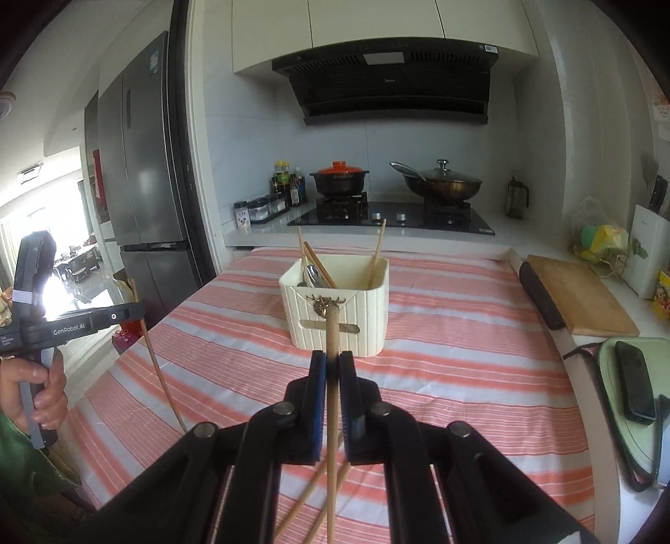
From the camera's viewpoint, the farther of pixel (223, 143) and pixel (490, 293) is pixel (223, 143).
The estimated depth of pixel (277, 238) from the camera is 87.8 cm.
The 3D distance between pixel (277, 238) and pixel (490, 293) comes to 69.2 cm.
The distance between the camera and pixel (290, 428) comes out to 7.5 cm.
The z-distance from the camera to pixel (155, 283) is 122.2 cm.
The range offset of pixel (121, 221) beyond pixel (302, 224) is 17.7 cm.
